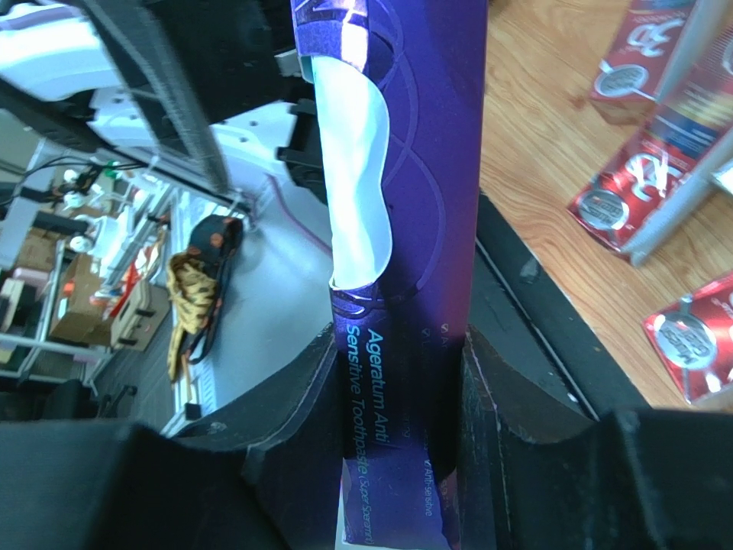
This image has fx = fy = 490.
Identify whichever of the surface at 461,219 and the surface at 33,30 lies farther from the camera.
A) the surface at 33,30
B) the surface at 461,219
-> A
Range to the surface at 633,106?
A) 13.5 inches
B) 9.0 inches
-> A
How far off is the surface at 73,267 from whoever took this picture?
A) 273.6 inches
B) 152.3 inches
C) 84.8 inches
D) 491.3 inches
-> B
